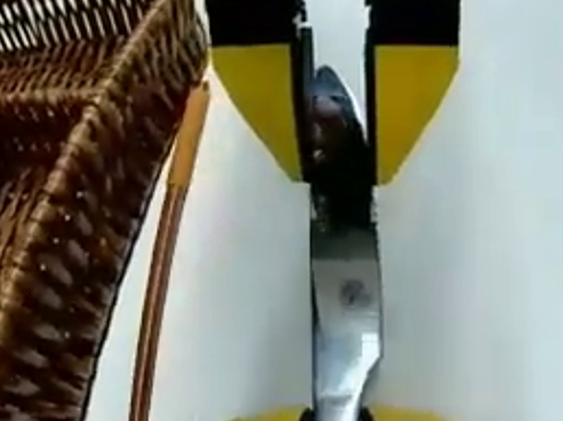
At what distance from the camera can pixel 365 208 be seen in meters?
0.13

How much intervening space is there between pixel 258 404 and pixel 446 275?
2.98 inches

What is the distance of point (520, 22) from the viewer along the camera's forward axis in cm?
22.3

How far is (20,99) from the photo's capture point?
0.518ft

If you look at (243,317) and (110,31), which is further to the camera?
(110,31)

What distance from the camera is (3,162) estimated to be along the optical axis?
0.19 meters

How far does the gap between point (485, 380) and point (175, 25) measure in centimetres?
18.2

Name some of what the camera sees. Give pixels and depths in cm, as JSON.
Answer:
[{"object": "white round table", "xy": [535, 245], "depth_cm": 15.1}, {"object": "thin brown stick", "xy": [149, 310], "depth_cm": 15.6}, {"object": "shiny metal utensil", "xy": [334, 310], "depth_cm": 12.5}]

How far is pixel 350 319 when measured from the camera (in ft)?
0.41

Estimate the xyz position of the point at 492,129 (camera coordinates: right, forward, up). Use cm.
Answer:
(9.0, 18.2, 3.5)

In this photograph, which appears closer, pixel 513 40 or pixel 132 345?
pixel 132 345

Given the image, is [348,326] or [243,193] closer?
[348,326]

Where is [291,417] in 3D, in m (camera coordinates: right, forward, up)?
(0.002, 0.104, -0.050)

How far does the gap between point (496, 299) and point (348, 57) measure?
0.446 ft

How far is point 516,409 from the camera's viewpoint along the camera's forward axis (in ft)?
0.40

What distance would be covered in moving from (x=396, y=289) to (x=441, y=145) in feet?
0.22

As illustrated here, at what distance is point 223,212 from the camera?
17.5 cm

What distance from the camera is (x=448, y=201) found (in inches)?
6.51
